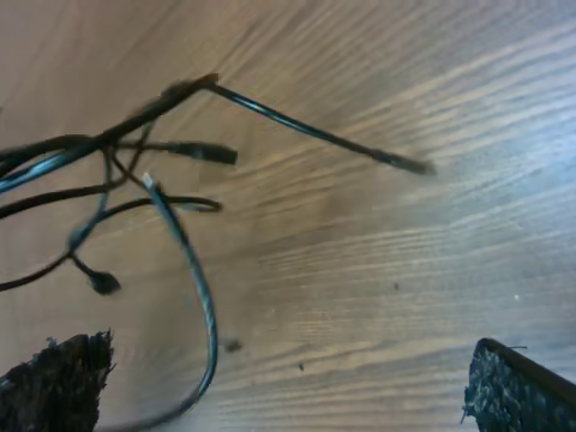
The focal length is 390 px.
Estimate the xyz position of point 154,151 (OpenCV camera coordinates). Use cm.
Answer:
(-15.8, -7.6, 46.2)

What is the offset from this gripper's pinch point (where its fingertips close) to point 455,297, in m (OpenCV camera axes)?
(0.104, 0.016, 0.147)

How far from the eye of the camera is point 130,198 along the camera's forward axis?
0.51 m

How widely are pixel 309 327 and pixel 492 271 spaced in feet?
0.49

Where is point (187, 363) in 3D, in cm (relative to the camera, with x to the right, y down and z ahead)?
(-11.2, 16.4, 43.5)

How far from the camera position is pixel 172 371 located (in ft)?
1.50

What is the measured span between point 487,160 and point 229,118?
0.23 metres

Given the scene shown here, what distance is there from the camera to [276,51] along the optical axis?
33.0 cm

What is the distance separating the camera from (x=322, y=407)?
0.31m

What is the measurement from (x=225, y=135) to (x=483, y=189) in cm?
23.9

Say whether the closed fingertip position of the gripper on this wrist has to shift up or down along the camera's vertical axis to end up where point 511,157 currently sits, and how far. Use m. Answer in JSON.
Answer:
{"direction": "up", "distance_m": 0.067}

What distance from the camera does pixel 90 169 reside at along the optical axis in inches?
22.90

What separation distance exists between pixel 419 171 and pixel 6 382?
0.778ft

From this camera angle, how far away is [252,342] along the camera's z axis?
1.195 feet

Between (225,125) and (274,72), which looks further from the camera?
(225,125)

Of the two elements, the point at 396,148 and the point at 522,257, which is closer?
the point at 522,257

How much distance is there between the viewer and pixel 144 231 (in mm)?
484

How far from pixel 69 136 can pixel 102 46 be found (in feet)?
0.56

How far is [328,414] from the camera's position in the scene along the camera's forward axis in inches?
12.18

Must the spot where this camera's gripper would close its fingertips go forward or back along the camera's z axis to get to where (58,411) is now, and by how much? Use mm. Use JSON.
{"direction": "back", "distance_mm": 17}

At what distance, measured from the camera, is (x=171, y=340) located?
457 millimetres

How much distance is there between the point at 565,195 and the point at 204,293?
1.068ft

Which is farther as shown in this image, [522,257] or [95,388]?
[522,257]

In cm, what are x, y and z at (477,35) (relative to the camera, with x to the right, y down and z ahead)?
(11.2, -10.7, 22.8)

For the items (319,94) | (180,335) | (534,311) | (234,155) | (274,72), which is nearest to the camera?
(534,311)

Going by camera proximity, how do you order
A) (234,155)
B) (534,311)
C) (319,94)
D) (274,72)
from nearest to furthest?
(534,311) → (319,94) → (274,72) → (234,155)

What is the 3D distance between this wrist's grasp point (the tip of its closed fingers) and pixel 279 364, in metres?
0.27
